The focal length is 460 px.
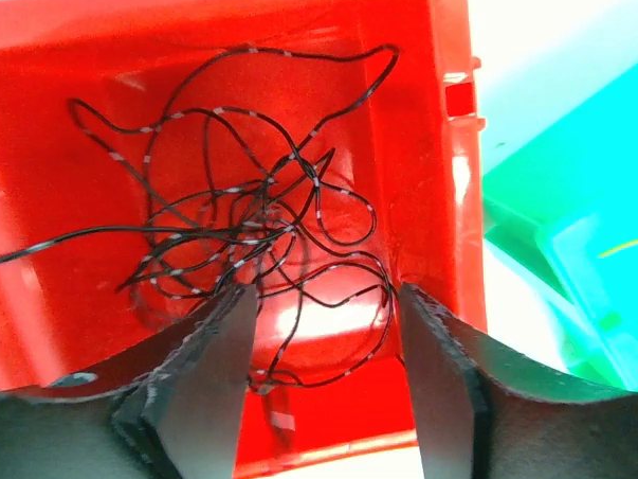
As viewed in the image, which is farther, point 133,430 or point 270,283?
point 270,283

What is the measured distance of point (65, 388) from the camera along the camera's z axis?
0.066 meters

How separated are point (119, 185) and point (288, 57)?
3.17 inches

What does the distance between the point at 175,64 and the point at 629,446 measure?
7.07 inches

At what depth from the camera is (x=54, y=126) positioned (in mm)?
133

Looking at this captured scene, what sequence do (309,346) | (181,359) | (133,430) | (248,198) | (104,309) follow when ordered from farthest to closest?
(309,346) → (248,198) → (104,309) → (181,359) → (133,430)

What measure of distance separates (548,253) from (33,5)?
0.474ft

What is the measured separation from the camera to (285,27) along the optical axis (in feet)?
0.485

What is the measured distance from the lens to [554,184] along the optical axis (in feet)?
0.491

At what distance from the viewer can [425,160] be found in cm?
13.2

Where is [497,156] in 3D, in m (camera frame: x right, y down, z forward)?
(0.079, -0.036, 0.198)

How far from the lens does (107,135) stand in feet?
0.545

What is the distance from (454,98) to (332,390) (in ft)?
0.473

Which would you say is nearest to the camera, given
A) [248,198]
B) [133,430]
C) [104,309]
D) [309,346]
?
[133,430]

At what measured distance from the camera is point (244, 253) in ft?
0.650

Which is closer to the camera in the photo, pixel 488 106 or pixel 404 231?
pixel 404 231

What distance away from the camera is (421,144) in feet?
0.434

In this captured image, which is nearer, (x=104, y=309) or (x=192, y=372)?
(x=192, y=372)

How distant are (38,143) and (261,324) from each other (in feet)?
0.386

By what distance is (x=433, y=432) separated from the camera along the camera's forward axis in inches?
4.01

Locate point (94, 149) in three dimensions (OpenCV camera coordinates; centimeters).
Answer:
(-7.6, -3.0, 15.6)

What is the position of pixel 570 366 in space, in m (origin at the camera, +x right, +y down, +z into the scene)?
(0.129, 0.065, 0.229)

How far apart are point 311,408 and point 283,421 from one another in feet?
0.045
